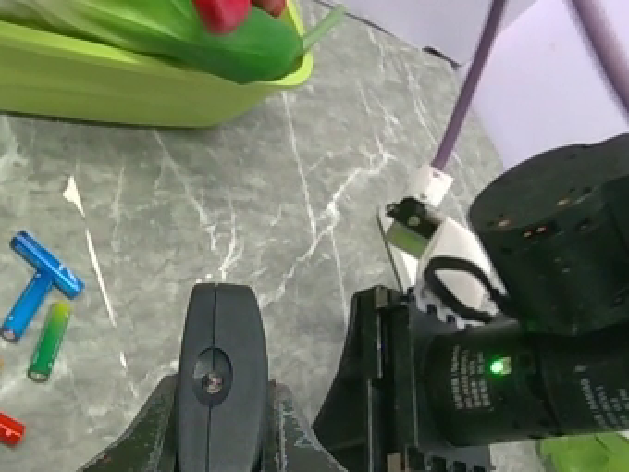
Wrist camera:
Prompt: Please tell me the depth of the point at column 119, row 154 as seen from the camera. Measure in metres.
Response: 0.459 m

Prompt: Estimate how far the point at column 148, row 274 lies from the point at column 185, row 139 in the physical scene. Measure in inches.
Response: 5.1 in

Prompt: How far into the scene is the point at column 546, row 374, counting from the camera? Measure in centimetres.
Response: 30.5 cm

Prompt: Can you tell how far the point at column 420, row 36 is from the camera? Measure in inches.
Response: 36.9 in

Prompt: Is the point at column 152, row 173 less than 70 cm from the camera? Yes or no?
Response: Yes

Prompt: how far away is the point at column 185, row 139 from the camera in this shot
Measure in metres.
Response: 0.513 m

